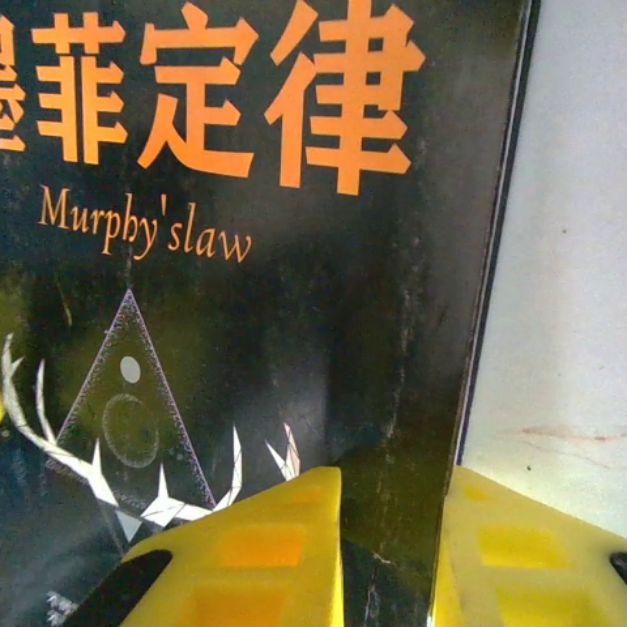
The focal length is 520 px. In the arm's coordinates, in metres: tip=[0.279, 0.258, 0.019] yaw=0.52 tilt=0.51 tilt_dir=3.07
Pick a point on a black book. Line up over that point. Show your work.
Black book: at (227, 260)
Spot straight below the gripper: (390, 497)
Offset right in the image ≈ -0.028 m
Offset up in the image ≈ 0.043 m
Image right, in the arm's axes = (cos(yaw), sin(yaw)) = (cos(0.52), sin(0.52)) = (0.868, 0.497)
Image up, in the arm's axes = (-sin(yaw), cos(yaw)) = (-0.497, 0.868)
Move = offset right · image right + offset up · image up = -0.028 · (0.868, 0.497) + 0.043 · (-0.497, 0.868) = (-0.046, 0.023) m
Goal = tip + move = (0.279, 0.258) + (-0.046, 0.023) = (0.233, 0.281) m
Distance to move = √((-0.046)² + 0.023²) = 0.051 m
Lined up already (within 0.02 m)? 0.051 ≥ 0.02, so no
